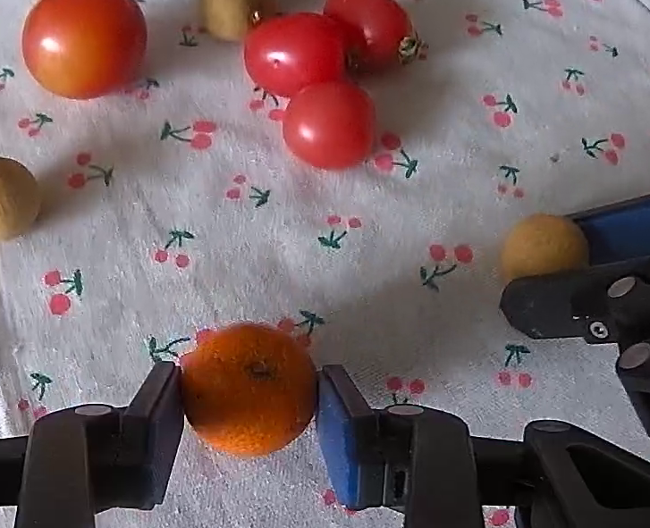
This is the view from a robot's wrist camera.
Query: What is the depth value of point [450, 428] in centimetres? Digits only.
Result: 10.1
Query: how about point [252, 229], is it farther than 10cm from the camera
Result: Yes.
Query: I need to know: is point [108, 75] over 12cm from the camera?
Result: Yes.
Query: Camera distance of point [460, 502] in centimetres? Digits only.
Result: 7.9
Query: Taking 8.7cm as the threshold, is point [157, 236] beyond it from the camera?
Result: Yes.
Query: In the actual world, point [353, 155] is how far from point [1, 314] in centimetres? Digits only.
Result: 11.8
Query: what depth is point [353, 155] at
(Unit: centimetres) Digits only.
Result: 20.5
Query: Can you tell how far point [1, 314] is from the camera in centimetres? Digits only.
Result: 18.2
